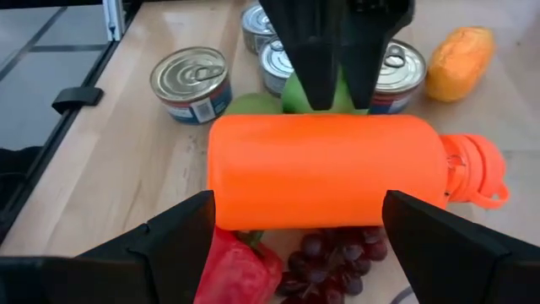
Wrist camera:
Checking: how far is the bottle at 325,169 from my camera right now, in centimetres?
The estimated depth of the bottle at 325,169 from the camera is 14.9 centimetres.

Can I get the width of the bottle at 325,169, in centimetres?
The span of the bottle at 325,169 from edge to edge is 6.7 centimetres.

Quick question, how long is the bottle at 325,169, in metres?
The estimated length of the bottle at 325,169 is 0.184 metres.

